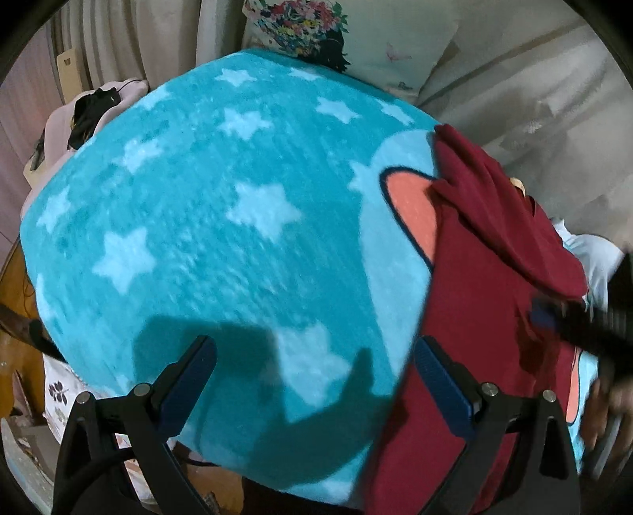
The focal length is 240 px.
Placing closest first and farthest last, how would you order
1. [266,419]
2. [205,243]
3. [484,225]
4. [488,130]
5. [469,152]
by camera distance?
[266,419], [205,243], [484,225], [469,152], [488,130]

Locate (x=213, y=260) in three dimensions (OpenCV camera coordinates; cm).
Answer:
(-6.8, -0.4, 15.2)

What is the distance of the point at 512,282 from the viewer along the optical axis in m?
0.21

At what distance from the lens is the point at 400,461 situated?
0.394 ft

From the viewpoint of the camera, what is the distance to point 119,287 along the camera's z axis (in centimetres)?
12.7

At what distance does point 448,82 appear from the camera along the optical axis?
28.2cm

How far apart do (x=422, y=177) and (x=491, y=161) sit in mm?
131

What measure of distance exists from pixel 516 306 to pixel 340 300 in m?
0.21

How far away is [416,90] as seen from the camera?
0.31 metres

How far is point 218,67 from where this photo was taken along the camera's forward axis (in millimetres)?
242

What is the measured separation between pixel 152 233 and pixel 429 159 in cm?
30.4

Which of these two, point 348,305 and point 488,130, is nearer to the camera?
point 348,305

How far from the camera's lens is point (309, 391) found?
135 mm

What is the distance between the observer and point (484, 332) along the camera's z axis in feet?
0.58

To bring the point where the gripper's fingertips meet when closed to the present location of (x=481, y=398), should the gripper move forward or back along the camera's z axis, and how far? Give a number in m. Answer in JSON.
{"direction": "back", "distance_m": 0.072}

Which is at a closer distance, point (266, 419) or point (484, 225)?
point (266, 419)

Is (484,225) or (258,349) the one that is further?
(484,225)

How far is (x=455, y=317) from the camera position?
0.569 ft

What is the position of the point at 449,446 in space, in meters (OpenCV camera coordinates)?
(0.103, 0.138, 0.128)

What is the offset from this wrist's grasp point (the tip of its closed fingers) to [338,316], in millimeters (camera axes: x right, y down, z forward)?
(15, -2, 28)

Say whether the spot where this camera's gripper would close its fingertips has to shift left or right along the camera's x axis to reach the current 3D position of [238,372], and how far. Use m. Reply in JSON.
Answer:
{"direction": "left", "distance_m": 0.046}

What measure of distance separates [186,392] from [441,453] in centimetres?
17.9

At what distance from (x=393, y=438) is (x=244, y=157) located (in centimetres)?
24.9

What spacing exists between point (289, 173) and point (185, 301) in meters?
0.13

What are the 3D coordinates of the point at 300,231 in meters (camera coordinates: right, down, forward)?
(-0.011, -0.026, 0.176)

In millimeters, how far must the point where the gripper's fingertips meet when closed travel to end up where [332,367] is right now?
33

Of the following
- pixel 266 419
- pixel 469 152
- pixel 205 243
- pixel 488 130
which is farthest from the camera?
pixel 488 130
